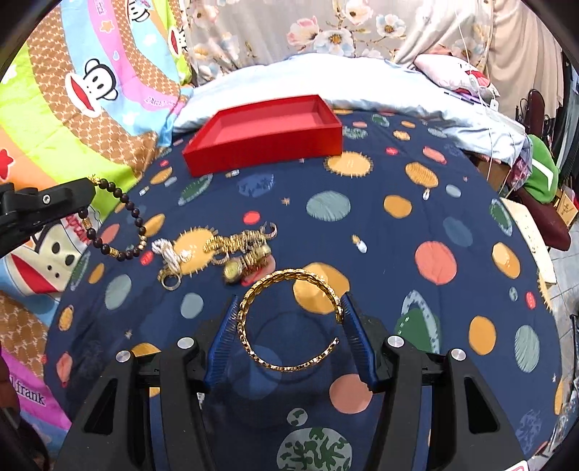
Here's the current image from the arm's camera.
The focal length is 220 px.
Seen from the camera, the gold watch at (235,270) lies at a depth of 0.194 m.
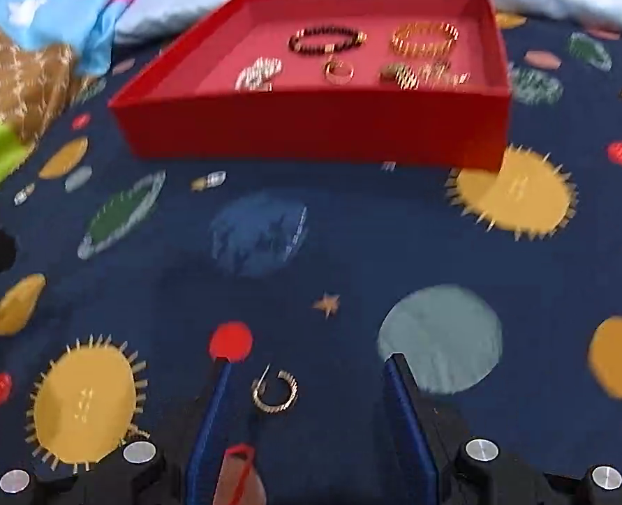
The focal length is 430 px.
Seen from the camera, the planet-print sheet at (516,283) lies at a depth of 0.171 m.
